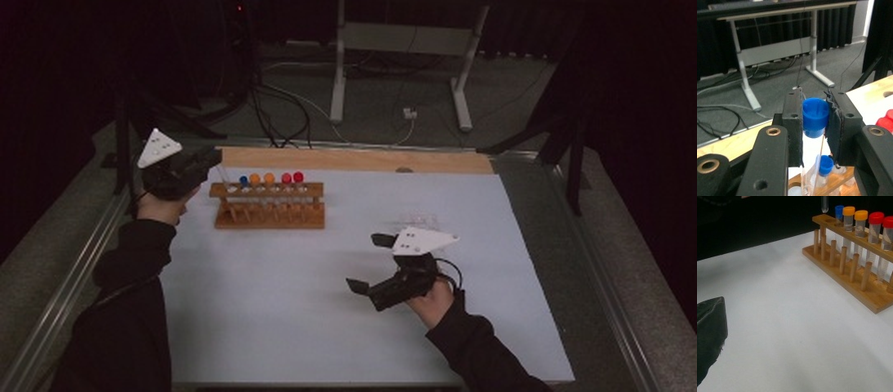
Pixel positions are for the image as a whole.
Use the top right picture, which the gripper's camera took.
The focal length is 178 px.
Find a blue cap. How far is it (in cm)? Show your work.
Position in the image: (815, 112)
Endpoints: (815, 97), (815, 137)
Span in pixels = 137 - 97 = 40 px
True span ≈ 2.2 cm
Depth = focal length · true span / span in pixels = 178 · 2.2 / 40 = 9.8 cm
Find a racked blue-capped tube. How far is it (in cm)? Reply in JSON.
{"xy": [824, 163], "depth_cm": 17.5}
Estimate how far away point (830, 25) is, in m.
2.250
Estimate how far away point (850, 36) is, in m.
2.510
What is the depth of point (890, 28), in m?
1.311
